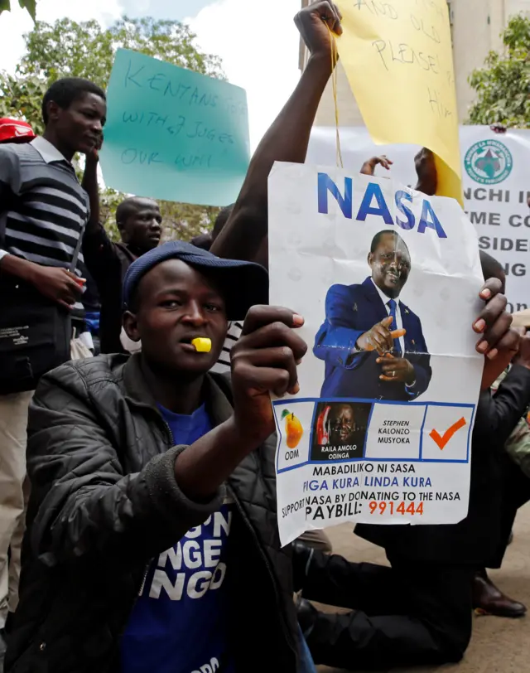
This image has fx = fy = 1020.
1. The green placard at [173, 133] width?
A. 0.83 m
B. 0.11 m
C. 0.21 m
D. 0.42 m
D
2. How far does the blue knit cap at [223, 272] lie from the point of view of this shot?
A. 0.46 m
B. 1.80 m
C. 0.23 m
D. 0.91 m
B
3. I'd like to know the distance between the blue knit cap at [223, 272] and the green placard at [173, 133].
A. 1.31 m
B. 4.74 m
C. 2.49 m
A
